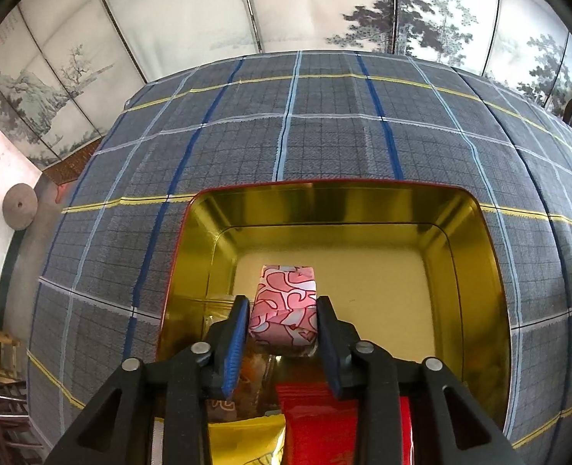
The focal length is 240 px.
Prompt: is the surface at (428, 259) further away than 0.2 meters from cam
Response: No

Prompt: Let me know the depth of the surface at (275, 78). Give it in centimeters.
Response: About 28.9 centimeters

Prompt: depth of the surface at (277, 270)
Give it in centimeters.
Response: About 12.8 centimeters

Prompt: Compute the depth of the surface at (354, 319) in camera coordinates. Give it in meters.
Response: About 0.135 meters

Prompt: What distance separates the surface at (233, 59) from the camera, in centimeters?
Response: About 35.7 centimeters

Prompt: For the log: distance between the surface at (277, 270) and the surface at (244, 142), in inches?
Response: About 5.9 inches

